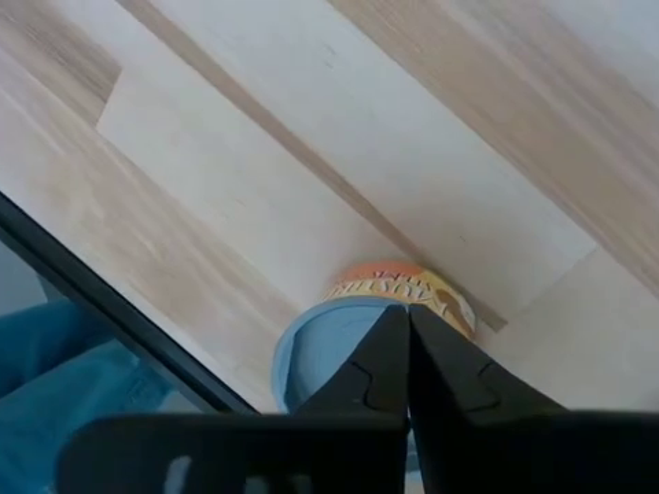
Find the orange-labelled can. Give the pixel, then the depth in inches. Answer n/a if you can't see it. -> (396, 291), 5.4 inches
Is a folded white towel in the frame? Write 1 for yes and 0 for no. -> 0
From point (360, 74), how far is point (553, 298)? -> 3.9 inches
